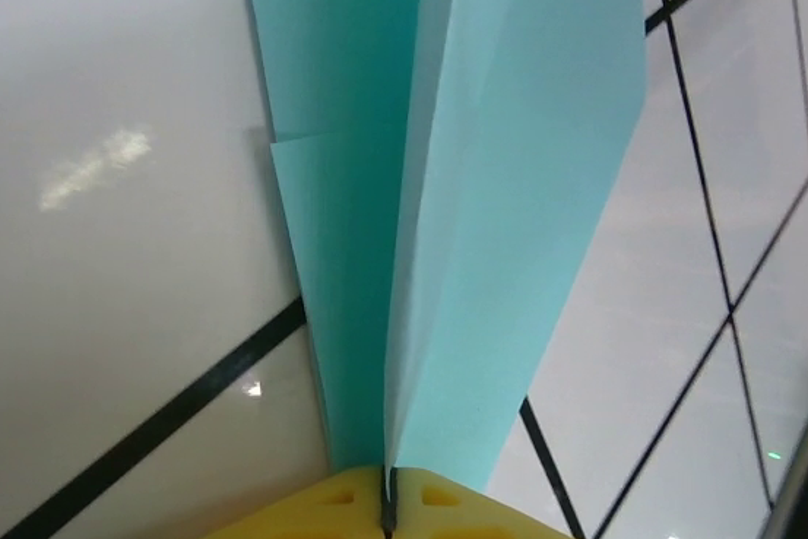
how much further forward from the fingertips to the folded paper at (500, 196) 43 mm
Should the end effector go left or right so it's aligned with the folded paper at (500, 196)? right
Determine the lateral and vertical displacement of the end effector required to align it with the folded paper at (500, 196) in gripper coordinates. 22 mm right, then 37 mm up
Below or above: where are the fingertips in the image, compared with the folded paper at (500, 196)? below
